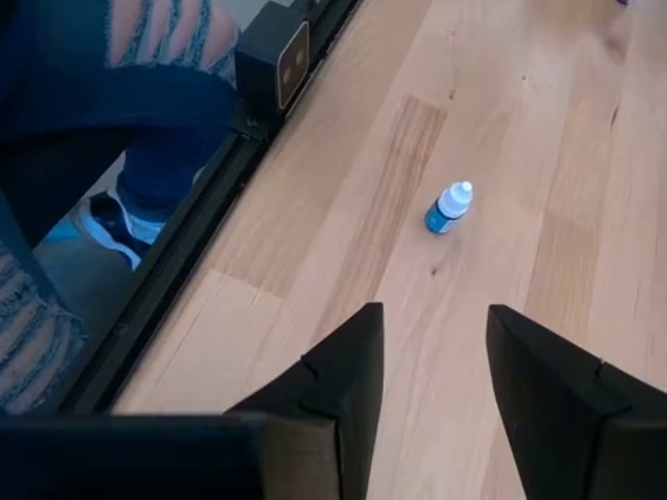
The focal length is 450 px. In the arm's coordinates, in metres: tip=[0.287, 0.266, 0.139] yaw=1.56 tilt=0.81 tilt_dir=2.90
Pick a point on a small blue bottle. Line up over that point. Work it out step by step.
Small blue bottle: at (449, 207)
Spot straight below the gripper: (351, 392)
Error right in the image ~ 0.049 m
Error up in the image ~ 0.105 m
Image right, in the arm's axes = (cos(yaw), sin(yaw)) = (cos(1.56), sin(1.56)) = (0.011, 1.000)
Image up, in the arm's axes = (-sin(yaw), cos(yaw)) = (-1.000, 0.011)
Move = error right * image right + error up * image up = 0.049 * (0.011, 1.000) + 0.105 * (-1.000, 0.011) = (-0.104, 0.050) m
Goal = tip + move = (0.287, 0.266) + (-0.104, 0.050) = (0.183, 0.316) m
Distance to move = sqrt((-0.104)**2 + 0.050**2) = 0.115 m
Lined up to begin with (within 0.02 m)? 0.115 >= 0.02, so no
